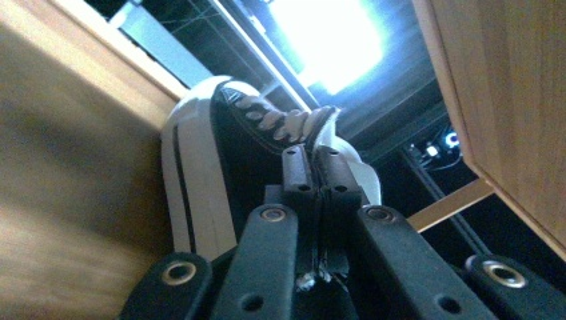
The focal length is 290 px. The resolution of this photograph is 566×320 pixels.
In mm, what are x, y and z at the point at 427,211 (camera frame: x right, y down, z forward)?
(180, 64, 360)

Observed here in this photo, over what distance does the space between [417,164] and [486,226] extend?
378mm

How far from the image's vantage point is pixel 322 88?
1465mm

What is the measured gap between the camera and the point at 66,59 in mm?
137

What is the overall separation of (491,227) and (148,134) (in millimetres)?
1288

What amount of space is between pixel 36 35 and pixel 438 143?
59.59 inches

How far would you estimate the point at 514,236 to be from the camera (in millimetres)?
1036

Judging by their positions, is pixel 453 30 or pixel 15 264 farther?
pixel 453 30

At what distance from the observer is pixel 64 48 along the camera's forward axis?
0.459ft

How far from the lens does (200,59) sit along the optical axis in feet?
5.027

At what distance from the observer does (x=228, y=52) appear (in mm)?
1525

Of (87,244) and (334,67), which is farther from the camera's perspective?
(334,67)

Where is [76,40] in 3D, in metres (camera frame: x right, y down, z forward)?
(-0.108, -0.063, 0.150)

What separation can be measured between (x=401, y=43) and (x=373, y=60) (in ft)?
0.495

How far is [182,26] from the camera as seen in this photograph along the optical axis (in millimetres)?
1471

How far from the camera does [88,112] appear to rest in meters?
0.130

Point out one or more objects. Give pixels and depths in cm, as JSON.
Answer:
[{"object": "rack", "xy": [74, 154], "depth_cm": 11.2}]

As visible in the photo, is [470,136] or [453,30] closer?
[453,30]
